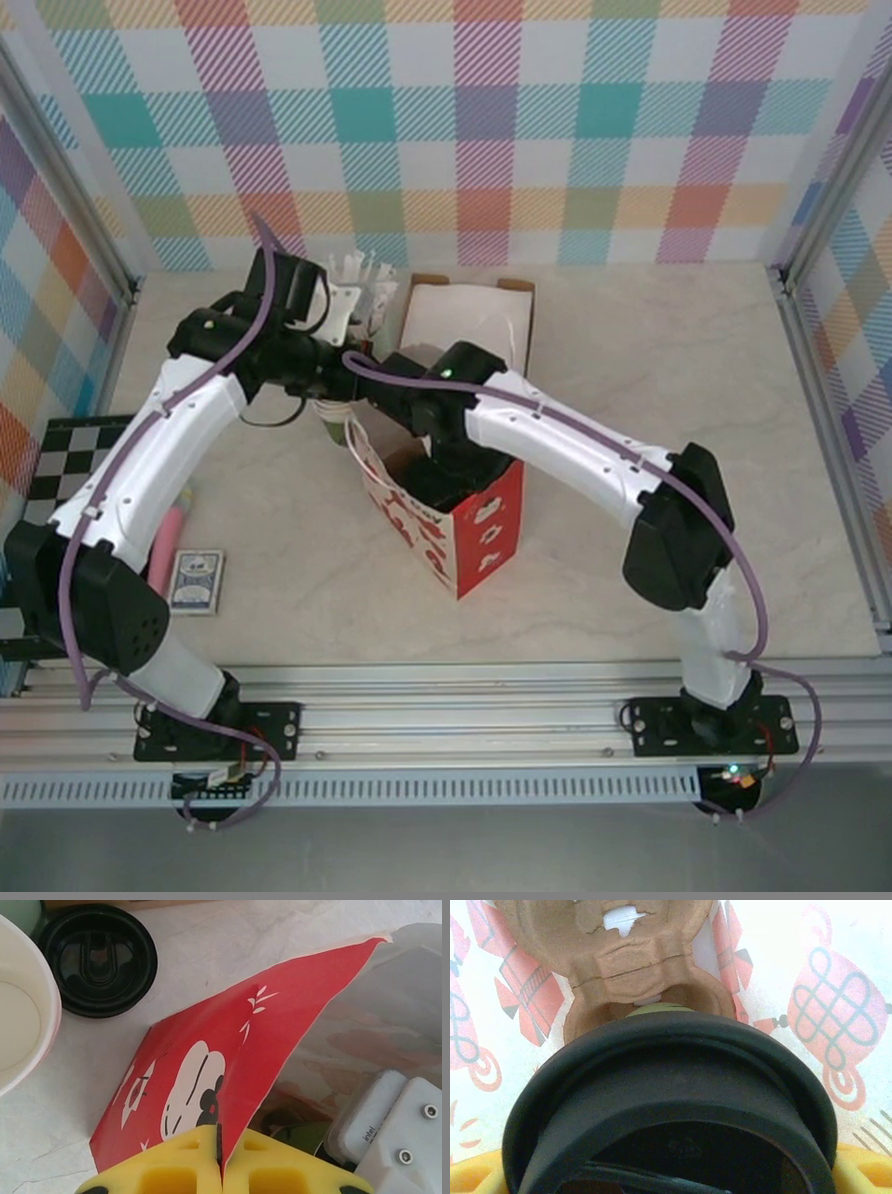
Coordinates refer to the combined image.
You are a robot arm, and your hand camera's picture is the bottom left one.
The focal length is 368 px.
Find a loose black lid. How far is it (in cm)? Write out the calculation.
Position in the image: (98, 958)
Endpoints: (80, 906), (124, 1012)
Size in the image = √((124 - 80)² + (1012 - 906)²) = 115 px
Real size ≈ 8.9 cm
Depth = focal length × real size / size in the image = 368 × 8.9 / 115 = 28.5 cm
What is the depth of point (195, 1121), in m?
0.120
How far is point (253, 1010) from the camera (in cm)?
11.1
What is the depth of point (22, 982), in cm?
23.6
